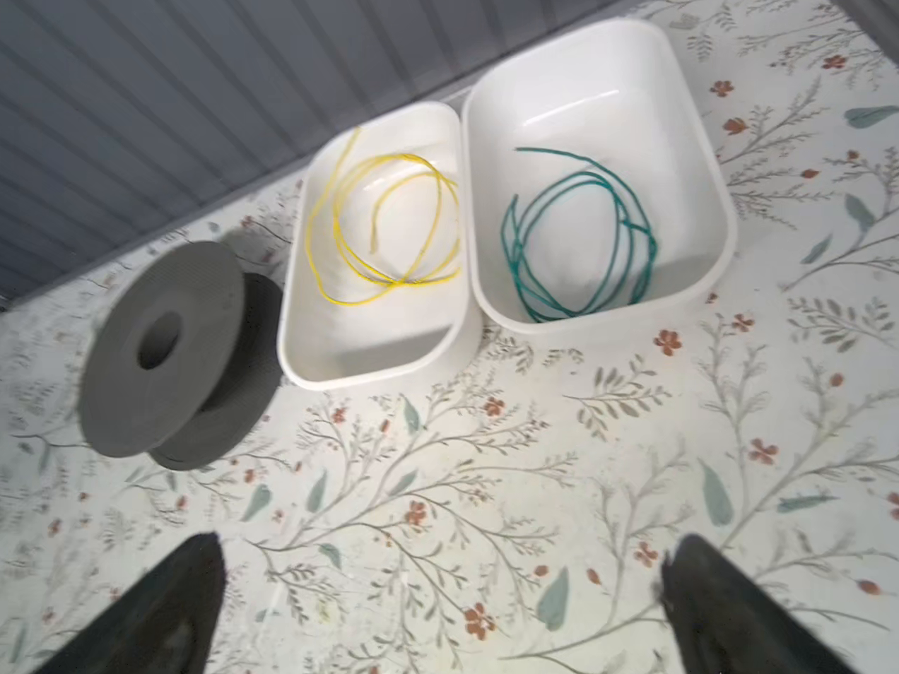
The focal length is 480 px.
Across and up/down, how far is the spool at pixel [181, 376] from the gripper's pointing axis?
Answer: 22.4cm left and 15.9cm down
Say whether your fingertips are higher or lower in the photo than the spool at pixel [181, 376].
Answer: lower
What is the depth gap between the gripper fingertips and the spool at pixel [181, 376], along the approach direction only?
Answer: 27.5cm
